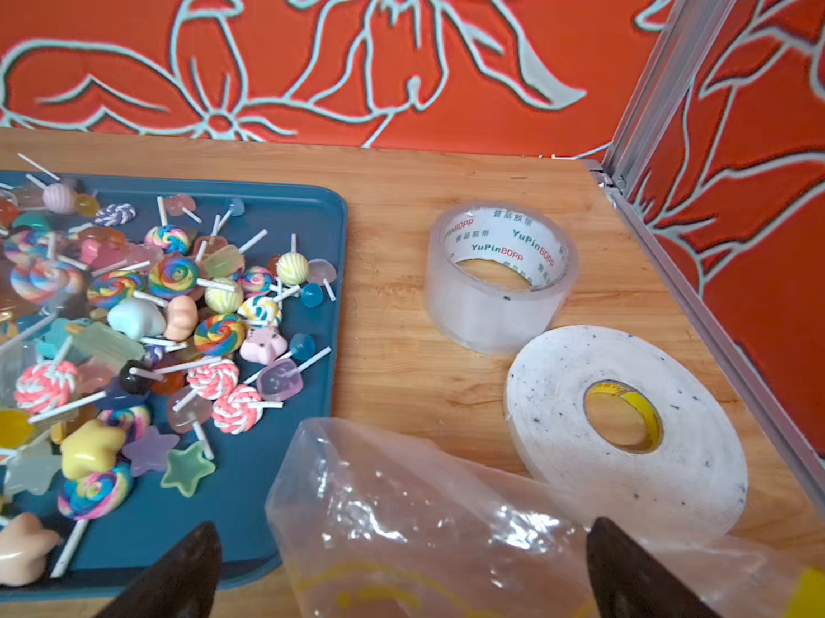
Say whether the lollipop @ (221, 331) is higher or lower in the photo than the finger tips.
Higher.
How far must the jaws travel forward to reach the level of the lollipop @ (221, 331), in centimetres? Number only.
11.9
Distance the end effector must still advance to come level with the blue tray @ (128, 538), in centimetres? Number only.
4.0
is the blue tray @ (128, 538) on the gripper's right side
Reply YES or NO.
NO.
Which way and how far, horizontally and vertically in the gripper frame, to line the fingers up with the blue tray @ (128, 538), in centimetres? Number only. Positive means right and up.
[-11.7, -5.6]
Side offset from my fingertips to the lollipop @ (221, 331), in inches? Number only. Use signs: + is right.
-4.0
